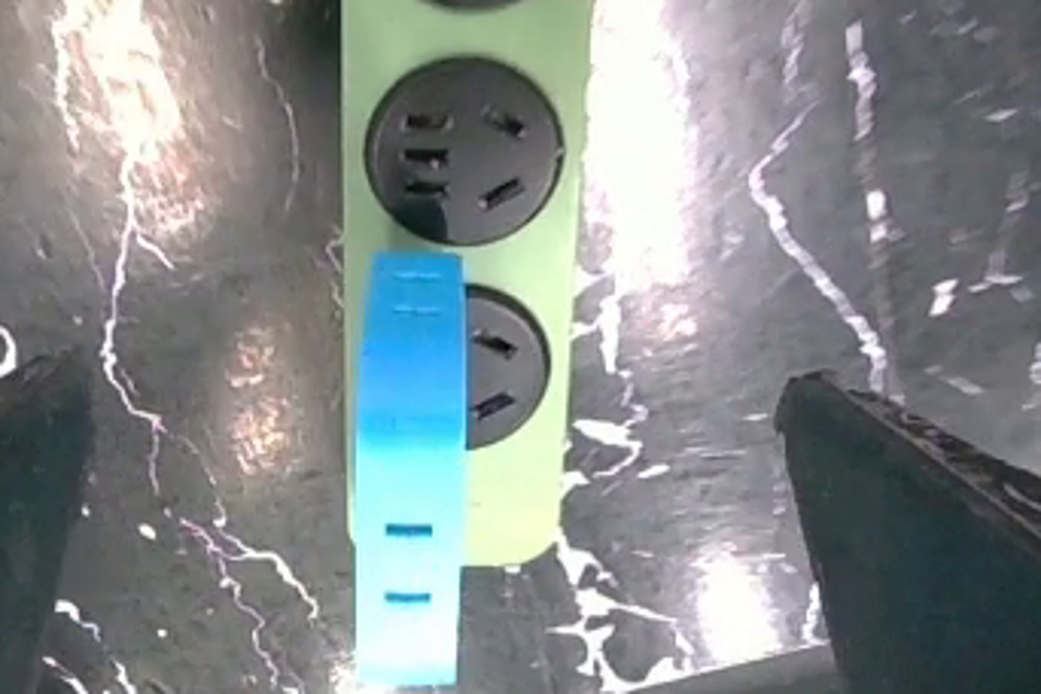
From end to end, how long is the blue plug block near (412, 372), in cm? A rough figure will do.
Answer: 7
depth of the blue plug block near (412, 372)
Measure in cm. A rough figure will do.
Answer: 18
